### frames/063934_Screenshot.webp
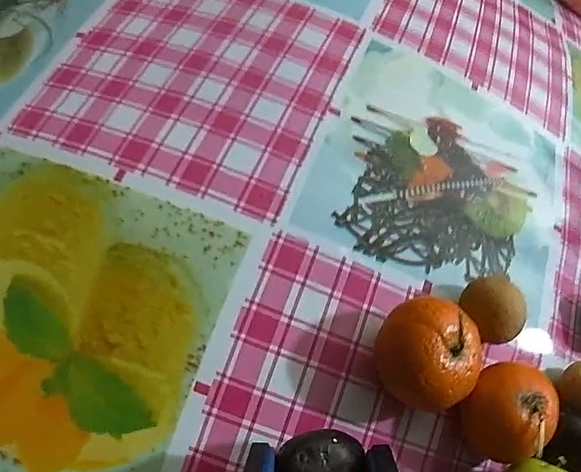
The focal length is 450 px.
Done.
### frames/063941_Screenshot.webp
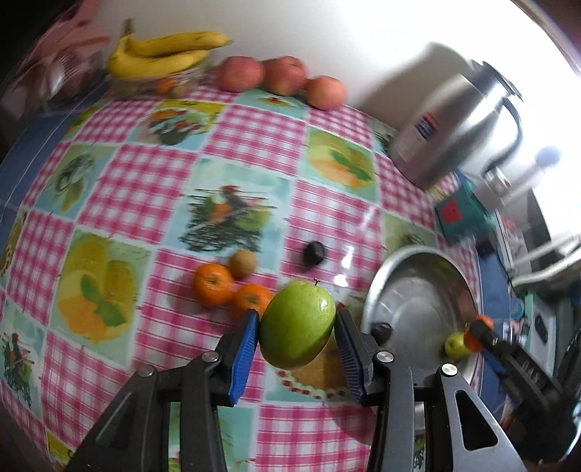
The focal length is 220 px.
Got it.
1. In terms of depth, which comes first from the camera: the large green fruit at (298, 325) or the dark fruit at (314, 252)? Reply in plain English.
Comparing the large green fruit at (298, 325) and the dark fruit at (314, 252), the smaller distance from the camera belongs to the large green fruit.
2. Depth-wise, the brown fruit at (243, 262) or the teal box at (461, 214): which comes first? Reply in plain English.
Checking the brown fruit at (243, 262) against the teal box at (461, 214), the one with less depth is the brown fruit.
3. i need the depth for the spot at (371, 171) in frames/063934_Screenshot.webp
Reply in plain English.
The depth of the spot at (371, 171) in frames/063934_Screenshot.webp is 179 mm.
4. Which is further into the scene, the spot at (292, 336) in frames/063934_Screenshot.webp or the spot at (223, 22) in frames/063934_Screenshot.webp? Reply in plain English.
Of the spot at (292, 336) in frames/063934_Screenshot.webp and the spot at (223, 22) in frames/063934_Screenshot.webp, the more remote from the camera is the spot at (223, 22) in frames/063934_Screenshot.webp.
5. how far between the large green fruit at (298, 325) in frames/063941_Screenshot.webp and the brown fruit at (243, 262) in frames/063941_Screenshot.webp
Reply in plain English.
In the real scene, the large green fruit at (298, 325) in frames/063941_Screenshot.webp and the brown fruit at (243, 262) in frames/063941_Screenshot.webp are separated by 101 mm, point to point.
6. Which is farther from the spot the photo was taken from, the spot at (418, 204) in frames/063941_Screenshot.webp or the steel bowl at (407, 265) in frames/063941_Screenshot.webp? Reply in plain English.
When the spot at (418, 204) in frames/063941_Screenshot.webp and the steel bowl at (407, 265) in frames/063941_Screenshot.webp are compared by camera distance, the farther is the spot at (418, 204) in frames/063941_Screenshot.webp.
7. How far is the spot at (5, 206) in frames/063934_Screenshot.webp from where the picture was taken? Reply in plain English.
By my estimate, the spot at (5, 206) in frames/063934_Screenshot.webp is 147 mm from the camera.
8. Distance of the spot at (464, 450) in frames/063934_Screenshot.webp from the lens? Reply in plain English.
From where the picture was taken, the spot at (464, 450) in frames/063934_Screenshot.webp is about 142 mm away.
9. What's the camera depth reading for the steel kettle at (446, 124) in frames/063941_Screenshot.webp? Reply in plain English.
The steel kettle at (446, 124) in frames/063941_Screenshot.webp sits 231 mm from the camera.
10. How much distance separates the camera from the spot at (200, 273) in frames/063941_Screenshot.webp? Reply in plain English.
The spot at (200, 273) in frames/063941_Screenshot.webp lies at roughly 168 mm from the camera.
